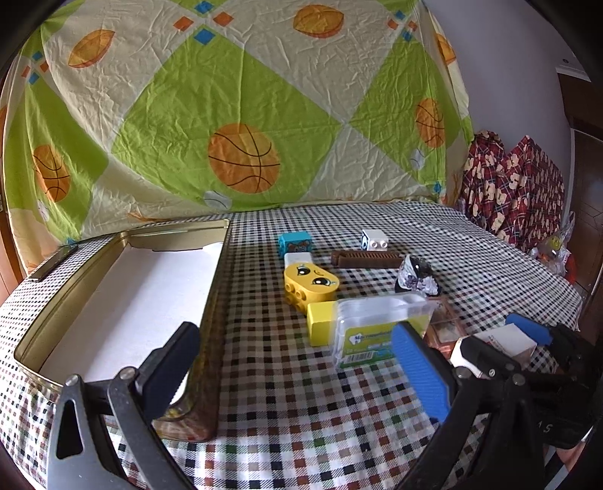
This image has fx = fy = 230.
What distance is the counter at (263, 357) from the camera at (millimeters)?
Judging by eye, the counter at (263, 357) is 172 mm from the camera.

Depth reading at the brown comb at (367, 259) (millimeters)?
From the viewpoint of this photo, the brown comb at (367, 259) is 294 mm away.

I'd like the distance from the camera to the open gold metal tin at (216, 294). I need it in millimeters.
In this image, the depth of the open gold metal tin at (216, 294) is roughly 181 mm.

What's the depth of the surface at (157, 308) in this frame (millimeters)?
In camera coordinates, the surface at (157, 308) has a depth of 213 mm.

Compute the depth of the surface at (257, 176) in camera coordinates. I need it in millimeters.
Looking through the camera, the surface at (257, 176) is about 474 mm away.

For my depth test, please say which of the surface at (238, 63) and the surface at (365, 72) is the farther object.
As for the surface at (238, 63) and the surface at (365, 72), the farther away is the surface at (365, 72).

